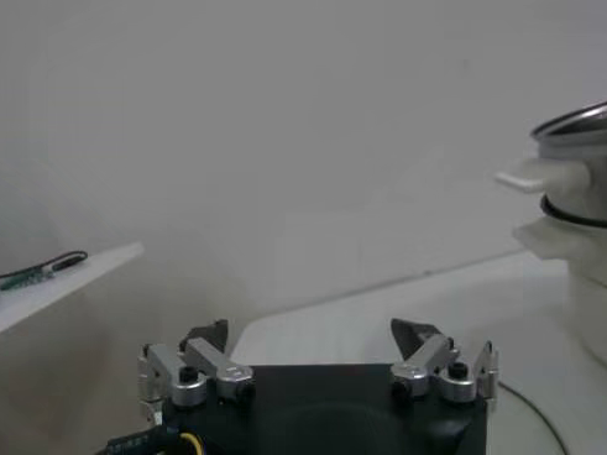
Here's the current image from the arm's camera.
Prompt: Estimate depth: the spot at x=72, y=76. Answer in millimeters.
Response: Approximately 696 mm.

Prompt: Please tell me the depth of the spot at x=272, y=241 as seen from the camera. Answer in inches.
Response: 28.8 in, roughly.

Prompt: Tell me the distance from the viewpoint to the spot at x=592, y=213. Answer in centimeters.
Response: I'd say 32.1 cm.

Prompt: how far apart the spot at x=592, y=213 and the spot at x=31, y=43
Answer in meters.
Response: Around 0.850 m, point to point.

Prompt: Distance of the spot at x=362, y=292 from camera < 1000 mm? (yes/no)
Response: Yes.

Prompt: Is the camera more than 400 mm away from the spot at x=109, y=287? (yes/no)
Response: Yes.

